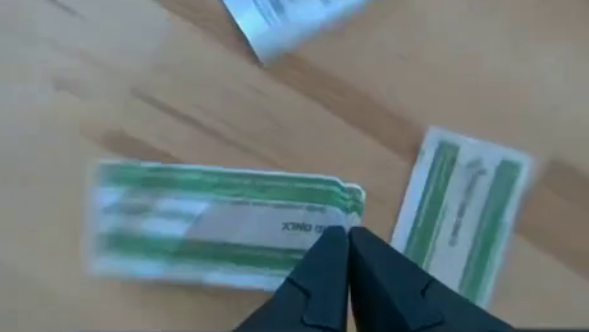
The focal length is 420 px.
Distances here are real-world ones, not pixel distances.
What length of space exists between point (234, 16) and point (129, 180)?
0.057m

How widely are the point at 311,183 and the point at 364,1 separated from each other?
5.5cm

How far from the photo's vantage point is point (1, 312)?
12.5 centimetres

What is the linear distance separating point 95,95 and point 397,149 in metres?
0.090

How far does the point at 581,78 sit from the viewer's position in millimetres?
122

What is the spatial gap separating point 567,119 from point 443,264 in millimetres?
57

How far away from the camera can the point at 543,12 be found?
0.122 metres

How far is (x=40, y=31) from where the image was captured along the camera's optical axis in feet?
0.402

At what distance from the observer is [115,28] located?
0.402 feet

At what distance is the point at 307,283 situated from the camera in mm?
74

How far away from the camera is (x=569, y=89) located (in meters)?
0.122

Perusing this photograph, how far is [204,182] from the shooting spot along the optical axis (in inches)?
4.88

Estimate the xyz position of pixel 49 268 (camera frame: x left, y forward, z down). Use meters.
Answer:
(0.072, 0.125, 0.030)

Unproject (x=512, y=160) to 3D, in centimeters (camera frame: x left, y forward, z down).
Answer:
(-6.5, 12.3, -0.2)
